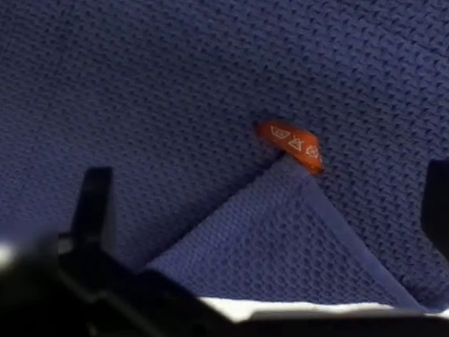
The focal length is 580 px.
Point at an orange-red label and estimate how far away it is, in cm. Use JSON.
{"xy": [292, 145], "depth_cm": 26.4}
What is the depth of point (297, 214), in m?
0.274
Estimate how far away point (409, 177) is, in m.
0.262
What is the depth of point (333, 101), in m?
0.252
